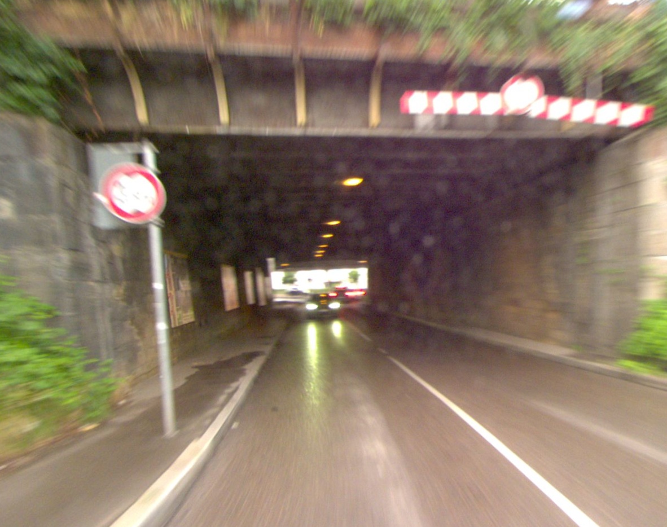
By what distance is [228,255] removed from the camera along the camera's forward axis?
22577mm

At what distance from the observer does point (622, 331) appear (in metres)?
8.50

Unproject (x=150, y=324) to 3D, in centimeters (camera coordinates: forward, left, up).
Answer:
(1115, 353, -127)

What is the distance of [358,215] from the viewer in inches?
758

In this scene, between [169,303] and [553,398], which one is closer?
[553,398]

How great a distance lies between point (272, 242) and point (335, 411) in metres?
23.8

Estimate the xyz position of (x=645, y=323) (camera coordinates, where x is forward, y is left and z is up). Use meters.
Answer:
(7.83, -5.29, -0.99)

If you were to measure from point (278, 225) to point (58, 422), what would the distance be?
1606 centimetres

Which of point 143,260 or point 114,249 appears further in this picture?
point 143,260

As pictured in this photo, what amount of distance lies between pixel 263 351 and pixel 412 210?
7051mm

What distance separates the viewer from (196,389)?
9790mm

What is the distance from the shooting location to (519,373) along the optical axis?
931cm

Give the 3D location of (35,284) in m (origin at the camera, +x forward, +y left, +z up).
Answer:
(7.54, 3.77, -0.31)

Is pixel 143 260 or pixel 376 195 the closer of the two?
pixel 143 260

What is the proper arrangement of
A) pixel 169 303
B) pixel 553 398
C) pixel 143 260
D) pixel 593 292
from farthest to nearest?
pixel 169 303
pixel 143 260
pixel 593 292
pixel 553 398

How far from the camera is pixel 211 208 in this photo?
16.3 metres

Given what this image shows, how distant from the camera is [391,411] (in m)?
7.43

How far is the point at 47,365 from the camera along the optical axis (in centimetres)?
742

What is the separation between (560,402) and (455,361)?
4.78 m

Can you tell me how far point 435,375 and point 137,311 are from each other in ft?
19.0

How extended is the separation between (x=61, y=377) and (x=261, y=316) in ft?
85.6

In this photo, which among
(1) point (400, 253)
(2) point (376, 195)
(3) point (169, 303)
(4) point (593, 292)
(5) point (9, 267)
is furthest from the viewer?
(1) point (400, 253)

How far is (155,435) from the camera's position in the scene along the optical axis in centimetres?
657
